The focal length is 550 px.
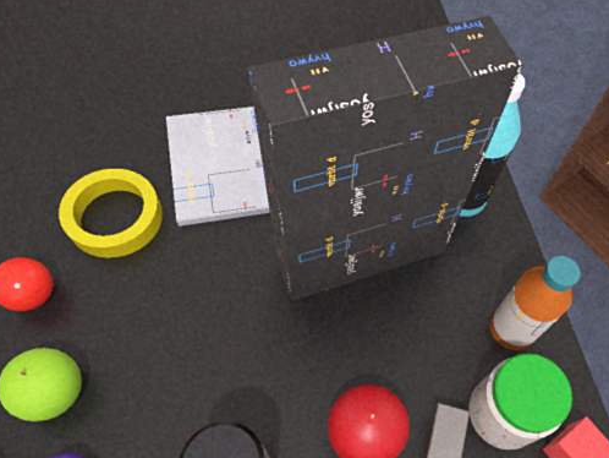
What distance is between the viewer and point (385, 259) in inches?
23.93

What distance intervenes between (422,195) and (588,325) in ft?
4.33

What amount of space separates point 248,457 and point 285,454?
0.410 ft

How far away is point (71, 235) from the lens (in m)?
0.64

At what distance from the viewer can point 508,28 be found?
219.3 cm

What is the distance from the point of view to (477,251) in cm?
64.7

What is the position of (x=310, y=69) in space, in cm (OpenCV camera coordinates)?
(0.5, -10.9, 39.6)

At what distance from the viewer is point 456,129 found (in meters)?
0.44

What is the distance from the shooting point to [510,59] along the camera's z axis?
1.312 feet

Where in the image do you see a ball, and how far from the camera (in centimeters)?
[21,284], 58.6 centimeters

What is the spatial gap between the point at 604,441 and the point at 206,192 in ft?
1.67

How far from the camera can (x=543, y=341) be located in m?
0.59

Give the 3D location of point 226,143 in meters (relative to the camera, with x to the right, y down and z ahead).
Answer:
(-0.093, -0.104, 0.719)

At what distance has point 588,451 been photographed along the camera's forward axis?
0.49 metres

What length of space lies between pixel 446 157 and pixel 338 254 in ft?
0.50
